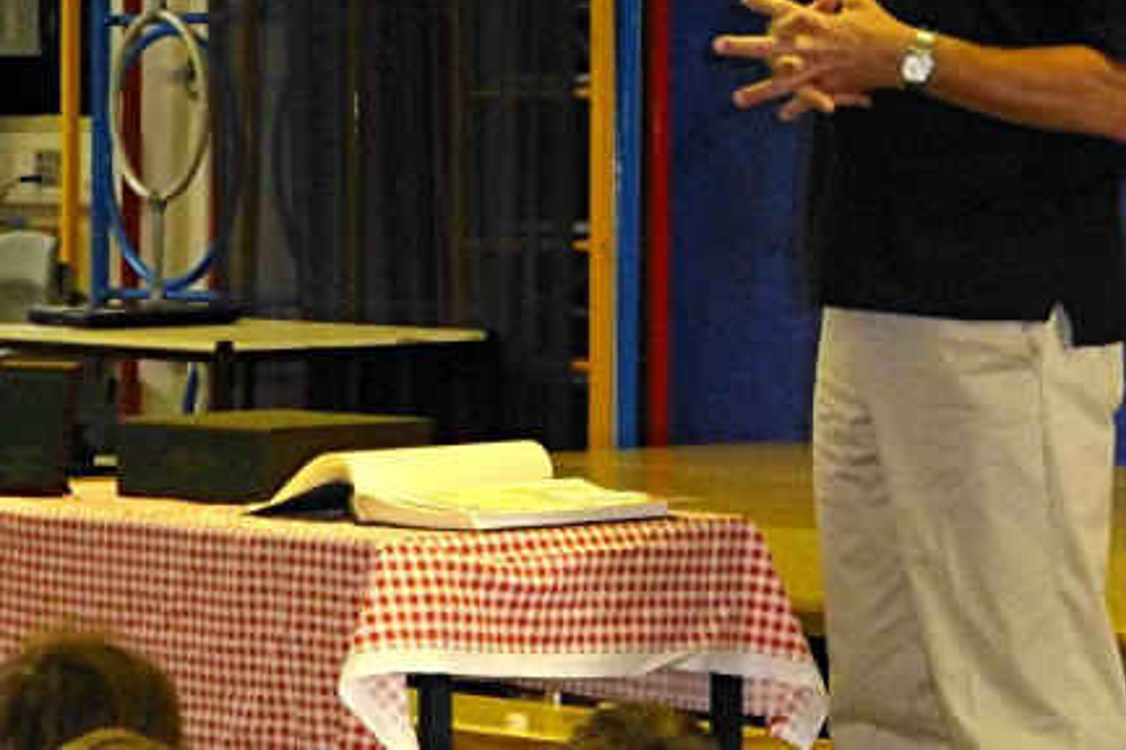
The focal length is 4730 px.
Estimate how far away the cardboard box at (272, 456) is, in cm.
504.9
